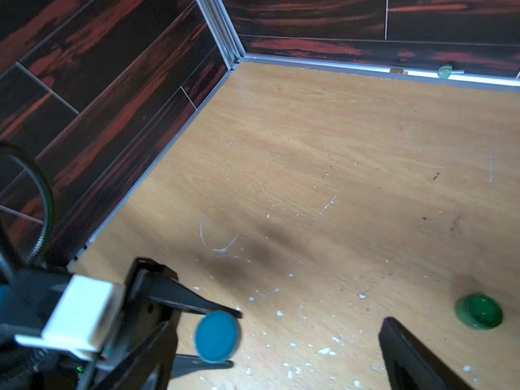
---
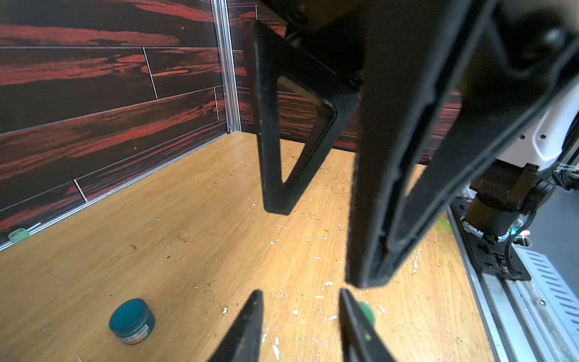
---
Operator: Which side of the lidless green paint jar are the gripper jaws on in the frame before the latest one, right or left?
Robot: left
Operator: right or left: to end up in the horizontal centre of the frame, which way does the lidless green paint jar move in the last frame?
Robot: right
